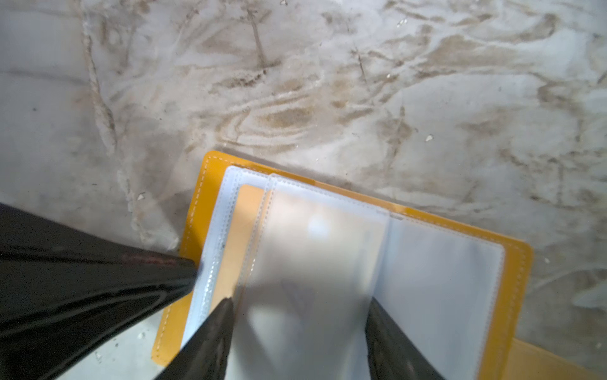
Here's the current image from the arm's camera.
The camera is separated from point (x=548, y=54) by 0.11 metres.
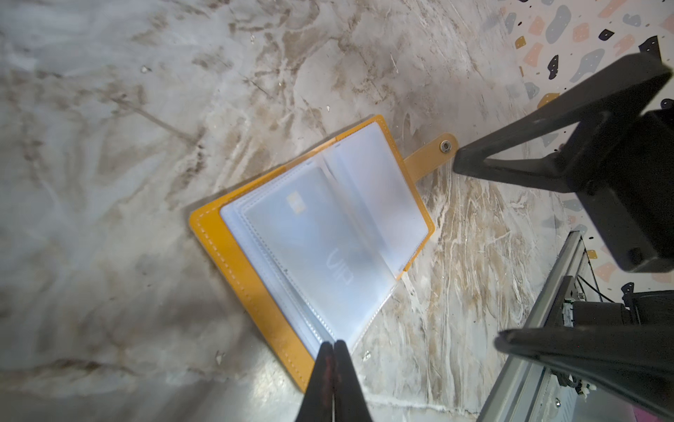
The camera is separated from point (x=547, y=275) by 0.38 metres.
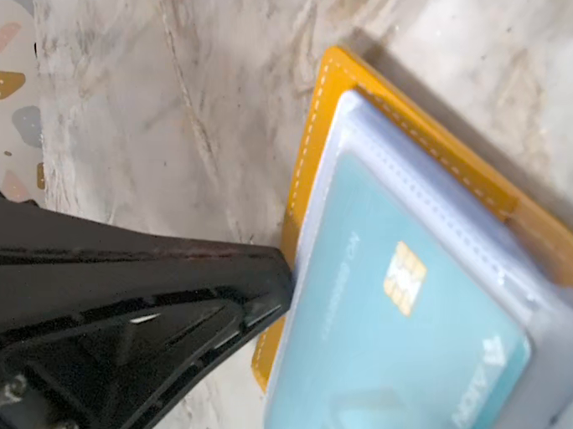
The camera is separated from point (x=457, y=362) by 0.09 metres.
